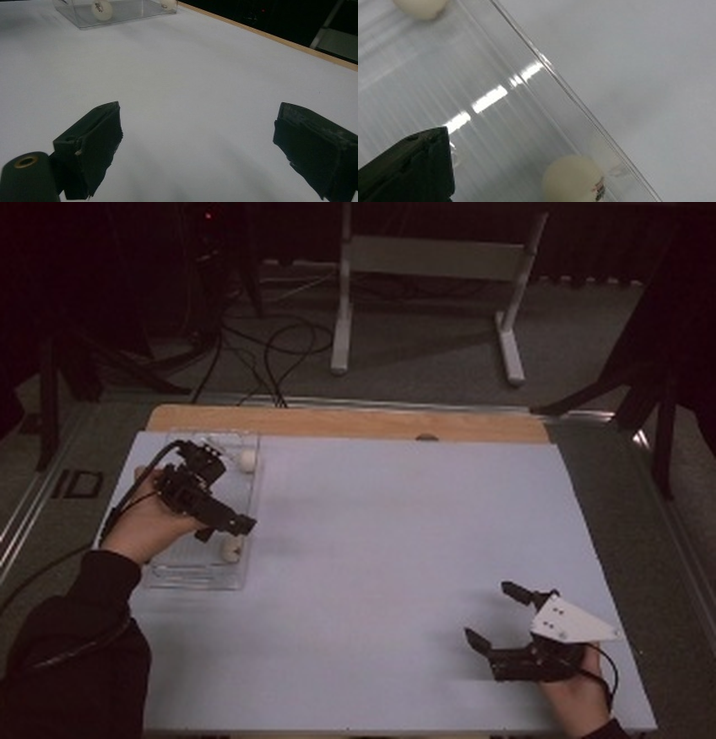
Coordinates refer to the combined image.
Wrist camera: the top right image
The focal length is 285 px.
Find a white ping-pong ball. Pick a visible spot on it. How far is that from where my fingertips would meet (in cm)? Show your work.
Where the fingertips would meet: pixel (589, 147), depth ≈ 11.4 cm
White ping-pong ball: pixel (572, 185), depth ≈ 16.8 cm
Forward = object depth - fingertip depth = 16.8 - 11.4 = 5.4 cm
Right of the fingertips ≈ -0.5 cm
Down from the fingertips ≈ 2.6 cm
Distance = √(forward² + right² + down²) = √(5.4² + (-0.5)² + 2.6²) = 6.0 cm
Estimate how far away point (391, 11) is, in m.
0.22
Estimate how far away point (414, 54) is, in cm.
21.4
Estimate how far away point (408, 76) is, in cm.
21.1
